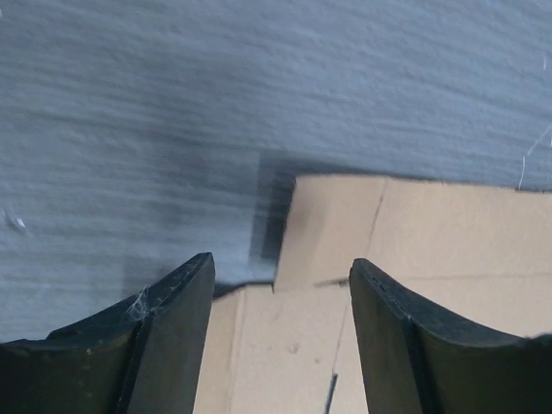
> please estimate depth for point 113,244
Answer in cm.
15.8
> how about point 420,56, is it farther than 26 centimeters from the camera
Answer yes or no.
No.
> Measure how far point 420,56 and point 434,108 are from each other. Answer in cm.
2.8
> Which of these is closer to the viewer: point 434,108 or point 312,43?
point 312,43
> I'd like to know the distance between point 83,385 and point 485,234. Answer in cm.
23.9
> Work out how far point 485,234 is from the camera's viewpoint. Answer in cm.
23.4
